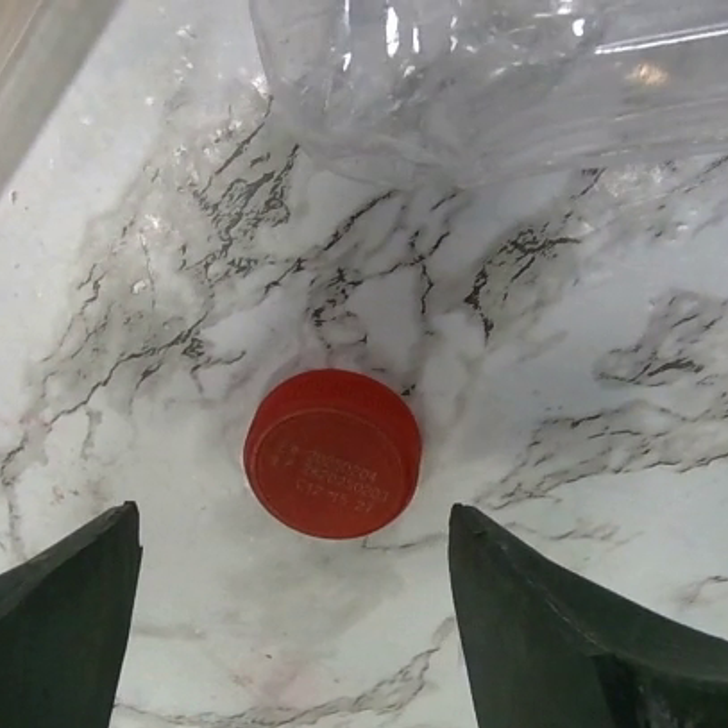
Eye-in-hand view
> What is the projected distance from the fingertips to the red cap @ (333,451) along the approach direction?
1.5 cm
